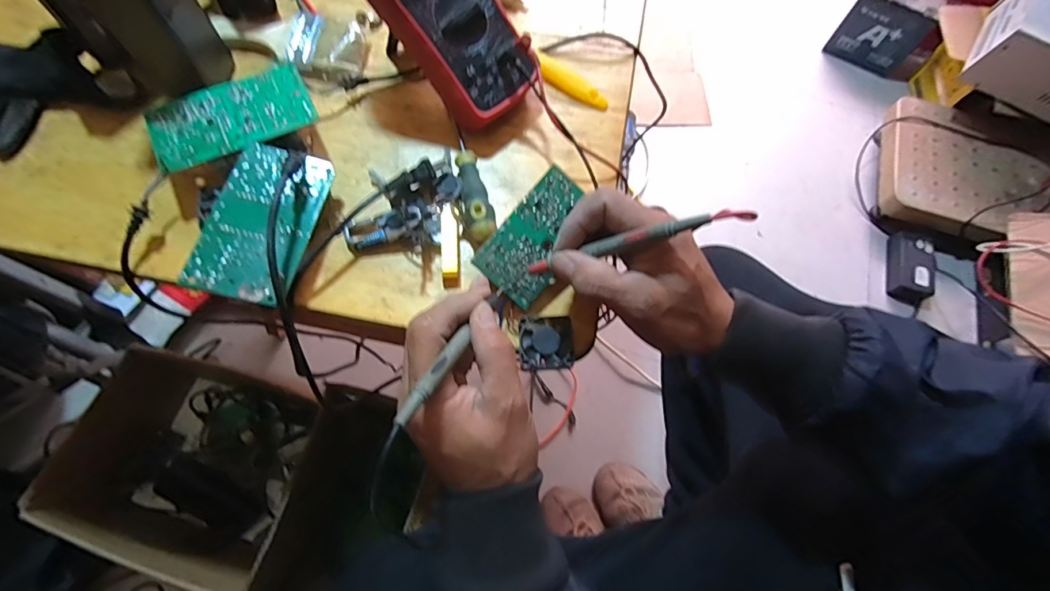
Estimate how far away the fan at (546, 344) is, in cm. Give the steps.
Endpoints: (518, 344), (573, 344)
Actual size: about 4.1 cm
Size in pixels = 573 - 518 = 55 px
Focal length: about 460 px
Distance = focal length * actual size / size in pixels = 460 * 4.1 / 55 = 34.3 cm
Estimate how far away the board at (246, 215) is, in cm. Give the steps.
Endpoints: (285, 149), (222, 296)
Actual size: about 12.0 cm
Size in pixels = sqrt((285 - 222)^2 + (296 - 149)^2) = 160 px
Distance = focal length * actual size / size in pixels = 460 * 12.0 / 160 = 34.5 cm
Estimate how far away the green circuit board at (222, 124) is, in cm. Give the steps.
Endpoints: (150, 144), (308, 90)
Actual size: about 13.7 cm
Size in pixels = sqrt((308 - 150)^2 + (144 - 90)^2) = 167 px
Distance = focal length * actual size / size in pixels = 460 * 13.7 / 167 = 37.7 cm
